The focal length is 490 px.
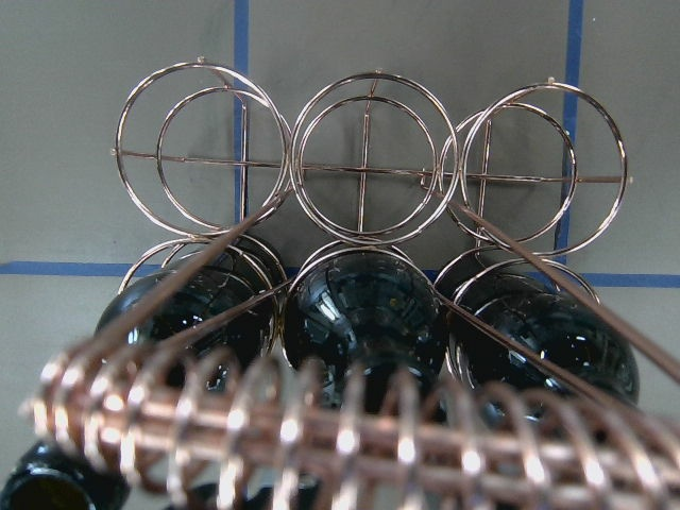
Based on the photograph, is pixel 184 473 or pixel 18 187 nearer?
pixel 184 473

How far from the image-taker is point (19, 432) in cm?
38.5

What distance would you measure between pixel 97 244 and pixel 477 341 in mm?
284

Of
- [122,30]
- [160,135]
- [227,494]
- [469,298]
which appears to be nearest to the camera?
[227,494]

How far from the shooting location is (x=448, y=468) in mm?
120

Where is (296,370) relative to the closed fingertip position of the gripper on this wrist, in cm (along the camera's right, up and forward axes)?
(-3.1, 0.8, 5.4)

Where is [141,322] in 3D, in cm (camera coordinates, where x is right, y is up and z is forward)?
(-8.2, -2.8, 20.3)

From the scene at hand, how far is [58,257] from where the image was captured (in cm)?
36.8

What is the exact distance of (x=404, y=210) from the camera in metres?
0.363

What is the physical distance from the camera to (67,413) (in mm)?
126

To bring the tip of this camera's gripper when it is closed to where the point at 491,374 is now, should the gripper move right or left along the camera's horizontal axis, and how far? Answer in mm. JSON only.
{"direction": "right", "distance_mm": 55}

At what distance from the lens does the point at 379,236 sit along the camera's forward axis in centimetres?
35.9

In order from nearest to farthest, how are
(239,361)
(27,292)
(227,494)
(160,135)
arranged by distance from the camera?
1. (227,494)
2. (239,361)
3. (160,135)
4. (27,292)

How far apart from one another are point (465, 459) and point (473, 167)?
273 millimetres

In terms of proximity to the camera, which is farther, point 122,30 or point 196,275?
point 122,30

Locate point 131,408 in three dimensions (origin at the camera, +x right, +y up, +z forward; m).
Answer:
(-0.054, -0.039, 0.126)

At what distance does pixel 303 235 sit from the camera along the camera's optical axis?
1.200ft

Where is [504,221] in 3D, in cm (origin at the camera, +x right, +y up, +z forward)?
(12.0, 2.5, 36.5)

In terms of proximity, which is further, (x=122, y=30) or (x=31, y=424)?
(x=31, y=424)

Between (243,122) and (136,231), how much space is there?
0.113 m

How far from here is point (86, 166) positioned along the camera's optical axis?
36.0 centimetres

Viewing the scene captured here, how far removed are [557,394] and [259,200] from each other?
24.3 centimetres

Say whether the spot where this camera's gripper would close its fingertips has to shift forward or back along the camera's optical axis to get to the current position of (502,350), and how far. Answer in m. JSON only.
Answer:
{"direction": "forward", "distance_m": 0.057}

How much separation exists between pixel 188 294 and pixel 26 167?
0.771 ft

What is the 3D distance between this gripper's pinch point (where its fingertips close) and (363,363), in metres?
0.022

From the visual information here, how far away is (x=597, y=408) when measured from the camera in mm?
169

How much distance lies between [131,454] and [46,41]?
1.117ft
